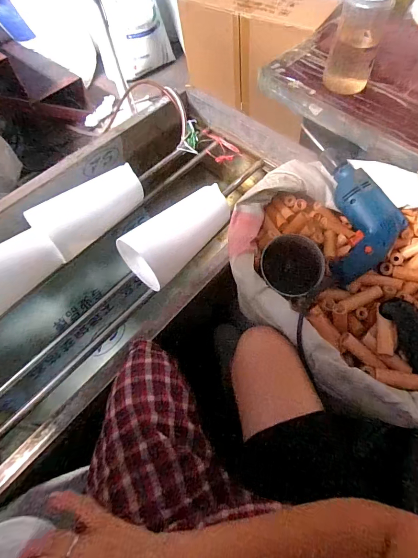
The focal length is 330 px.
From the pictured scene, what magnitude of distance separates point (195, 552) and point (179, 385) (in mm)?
198

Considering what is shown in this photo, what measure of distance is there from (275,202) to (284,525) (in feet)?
1.493

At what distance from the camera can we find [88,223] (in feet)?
2.229

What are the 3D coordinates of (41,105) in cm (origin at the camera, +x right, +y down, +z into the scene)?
(-67.7, -71.5, 131.3)

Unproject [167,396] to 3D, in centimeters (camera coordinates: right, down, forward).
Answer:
(-5.5, 15.9, 49.8)

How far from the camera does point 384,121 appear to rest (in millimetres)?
598

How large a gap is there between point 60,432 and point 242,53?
1.003 meters

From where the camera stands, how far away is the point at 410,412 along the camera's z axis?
0.451 meters

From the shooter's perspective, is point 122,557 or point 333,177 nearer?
point 122,557

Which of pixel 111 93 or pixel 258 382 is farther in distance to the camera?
pixel 111 93

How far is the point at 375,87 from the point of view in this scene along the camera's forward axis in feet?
2.113

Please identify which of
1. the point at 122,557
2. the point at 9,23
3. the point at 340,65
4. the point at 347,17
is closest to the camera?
the point at 122,557

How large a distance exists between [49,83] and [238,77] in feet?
2.688

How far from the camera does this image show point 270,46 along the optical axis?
840mm

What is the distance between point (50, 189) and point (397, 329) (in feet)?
2.464

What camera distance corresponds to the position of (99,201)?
0.693 m

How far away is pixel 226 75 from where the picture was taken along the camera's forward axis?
3.157 ft

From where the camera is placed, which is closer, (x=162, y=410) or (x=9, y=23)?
(x=162, y=410)

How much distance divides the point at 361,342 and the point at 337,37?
563mm

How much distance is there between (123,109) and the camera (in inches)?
52.80

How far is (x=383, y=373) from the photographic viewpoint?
19.69 inches

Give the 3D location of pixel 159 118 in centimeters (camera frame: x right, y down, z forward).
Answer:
(-13.2, -44.0, 86.1)

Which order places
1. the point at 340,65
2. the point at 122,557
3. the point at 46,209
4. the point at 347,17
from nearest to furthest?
the point at 122,557
the point at 347,17
the point at 340,65
the point at 46,209
